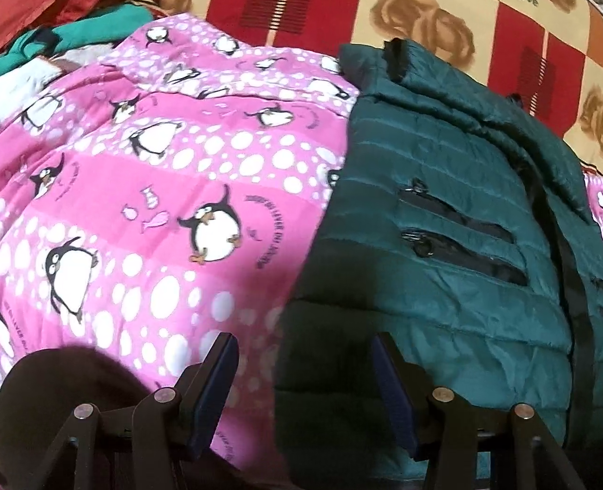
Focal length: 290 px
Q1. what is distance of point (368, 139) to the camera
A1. 22.7 cm

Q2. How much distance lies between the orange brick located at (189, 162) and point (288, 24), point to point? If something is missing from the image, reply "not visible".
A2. not visible

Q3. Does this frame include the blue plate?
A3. No

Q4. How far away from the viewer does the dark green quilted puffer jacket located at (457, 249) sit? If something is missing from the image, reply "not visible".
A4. 17.4 cm

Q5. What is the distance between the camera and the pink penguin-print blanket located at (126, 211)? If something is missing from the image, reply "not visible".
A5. 18.4 cm

